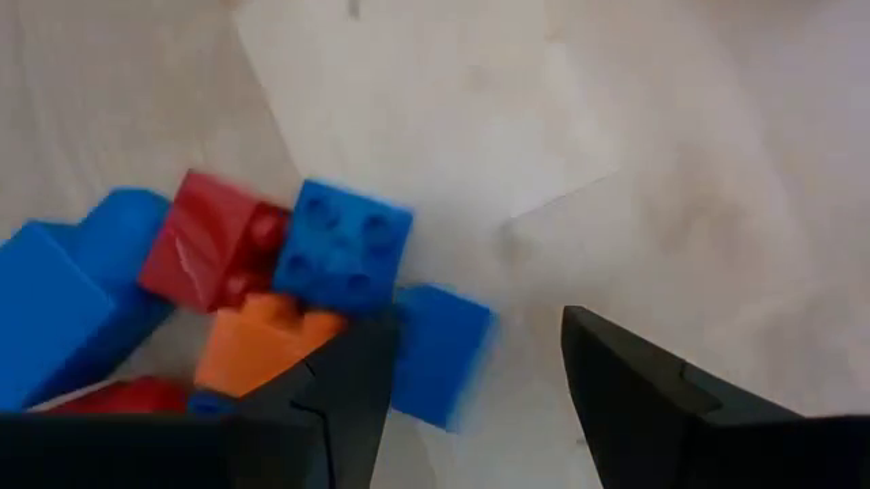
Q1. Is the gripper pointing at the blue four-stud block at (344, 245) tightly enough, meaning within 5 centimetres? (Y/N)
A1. Y

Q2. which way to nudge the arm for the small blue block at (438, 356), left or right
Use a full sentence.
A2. With the gripper as reference, the small blue block at (438, 356) sits to the left.

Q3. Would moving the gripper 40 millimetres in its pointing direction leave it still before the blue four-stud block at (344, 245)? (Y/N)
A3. N

